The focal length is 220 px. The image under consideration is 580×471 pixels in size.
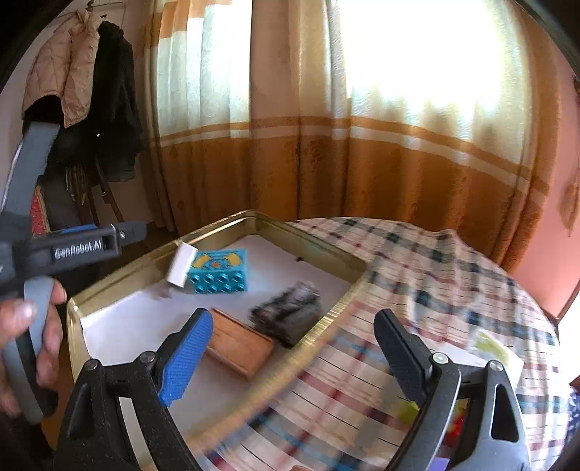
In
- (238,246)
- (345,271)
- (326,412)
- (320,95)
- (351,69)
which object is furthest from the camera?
(320,95)

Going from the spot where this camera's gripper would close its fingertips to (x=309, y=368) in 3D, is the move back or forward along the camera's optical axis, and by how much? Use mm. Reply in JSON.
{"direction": "forward", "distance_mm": 49}

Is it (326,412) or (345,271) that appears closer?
(326,412)

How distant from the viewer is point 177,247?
0.810 feet

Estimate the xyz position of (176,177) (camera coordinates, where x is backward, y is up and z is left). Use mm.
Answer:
(-1158, 434, 697)

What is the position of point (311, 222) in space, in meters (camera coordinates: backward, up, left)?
(-0.388, 0.047, -0.033)

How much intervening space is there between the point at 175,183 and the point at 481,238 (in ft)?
4.93

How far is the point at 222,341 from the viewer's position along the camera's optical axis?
16.9 centimetres

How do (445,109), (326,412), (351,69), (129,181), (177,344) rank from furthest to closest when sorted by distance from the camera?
1. (129,181)
2. (351,69)
3. (445,109)
4. (326,412)
5. (177,344)

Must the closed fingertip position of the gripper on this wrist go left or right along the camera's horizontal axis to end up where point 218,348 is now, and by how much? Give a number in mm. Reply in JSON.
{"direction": "left", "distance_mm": 62}

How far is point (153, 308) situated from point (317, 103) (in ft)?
2.24

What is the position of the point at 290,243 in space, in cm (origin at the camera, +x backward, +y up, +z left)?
(-29.6, 0.8, 0.3)

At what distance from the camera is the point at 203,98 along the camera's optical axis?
76.4 cm

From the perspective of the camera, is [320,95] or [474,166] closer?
[474,166]

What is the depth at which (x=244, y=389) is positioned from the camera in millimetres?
149

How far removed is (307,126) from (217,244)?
0.53 m

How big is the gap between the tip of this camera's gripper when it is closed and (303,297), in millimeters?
63

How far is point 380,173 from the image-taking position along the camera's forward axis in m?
0.59

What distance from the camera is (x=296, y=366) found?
0.15 meters

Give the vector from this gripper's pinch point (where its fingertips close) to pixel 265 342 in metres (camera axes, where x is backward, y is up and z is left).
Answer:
(-0.042, -0.040, 0.024)

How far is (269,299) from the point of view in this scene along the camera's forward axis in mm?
234

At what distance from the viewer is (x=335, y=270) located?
0.26 meters

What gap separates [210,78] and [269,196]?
63.8 centimetres

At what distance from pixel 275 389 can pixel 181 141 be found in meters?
1.25

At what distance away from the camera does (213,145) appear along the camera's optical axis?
875mm

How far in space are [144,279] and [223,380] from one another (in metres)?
0.16
